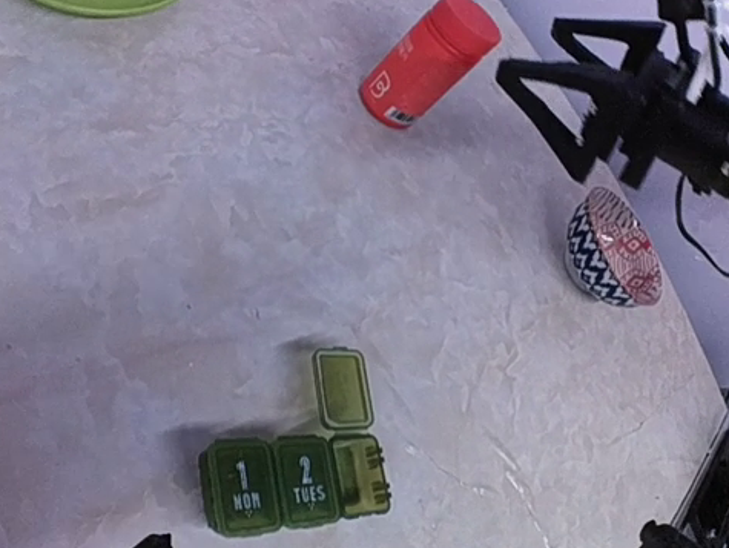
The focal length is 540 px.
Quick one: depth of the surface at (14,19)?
~26.1 centimetres

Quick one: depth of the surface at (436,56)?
~35.1 centimetres

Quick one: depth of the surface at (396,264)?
~34.8 centimetres

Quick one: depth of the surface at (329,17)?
~43.5 centimetres

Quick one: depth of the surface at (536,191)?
~49.9 centimetres

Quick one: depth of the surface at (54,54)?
~26.9 centimetres

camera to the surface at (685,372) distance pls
~53.5 centimetres

